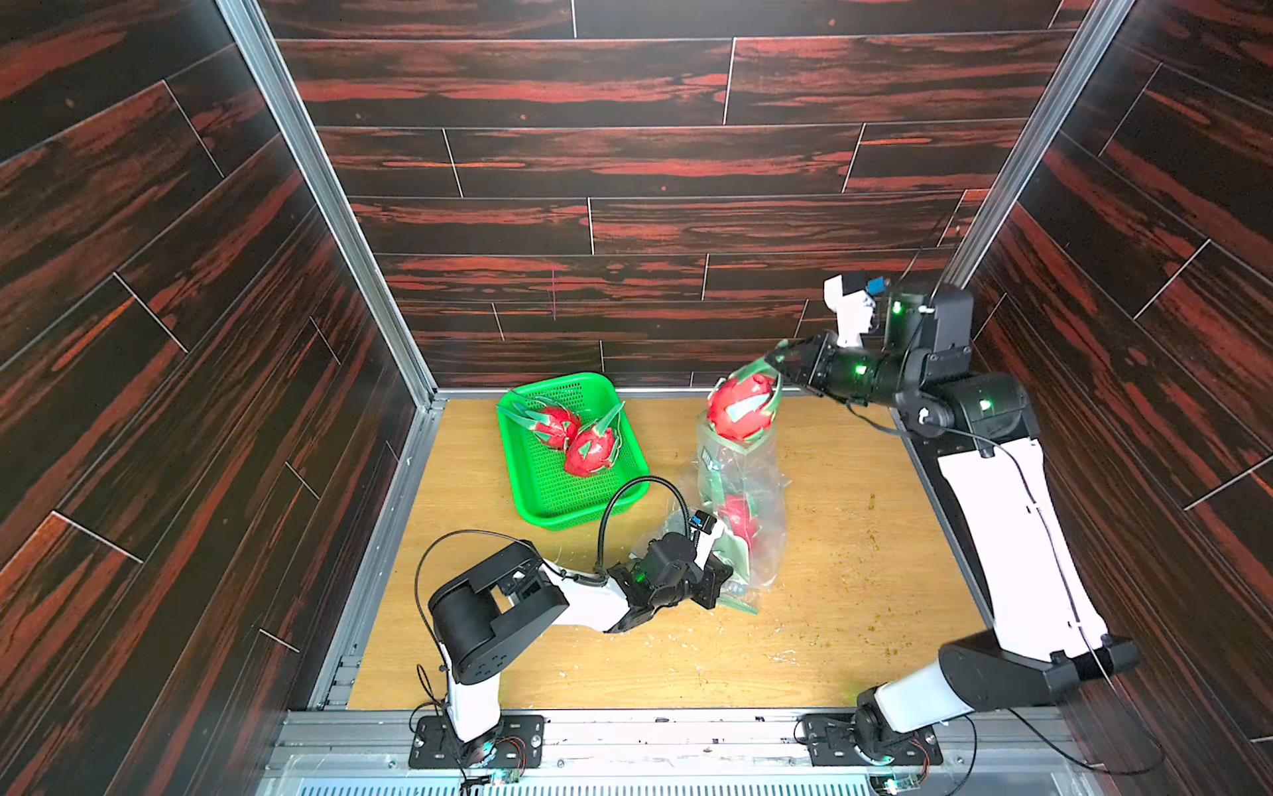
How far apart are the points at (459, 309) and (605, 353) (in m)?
0.343
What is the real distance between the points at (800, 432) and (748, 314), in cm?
30.3
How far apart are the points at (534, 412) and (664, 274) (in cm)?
39.9
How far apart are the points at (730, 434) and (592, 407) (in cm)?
49.5
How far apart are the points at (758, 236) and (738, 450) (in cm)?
47.2
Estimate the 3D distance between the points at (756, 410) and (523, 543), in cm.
37.3
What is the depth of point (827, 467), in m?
1.091
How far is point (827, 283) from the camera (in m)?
0.581
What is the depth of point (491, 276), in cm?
99.6
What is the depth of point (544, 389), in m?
1.120
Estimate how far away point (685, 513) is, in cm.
79.8
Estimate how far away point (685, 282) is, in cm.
102.6
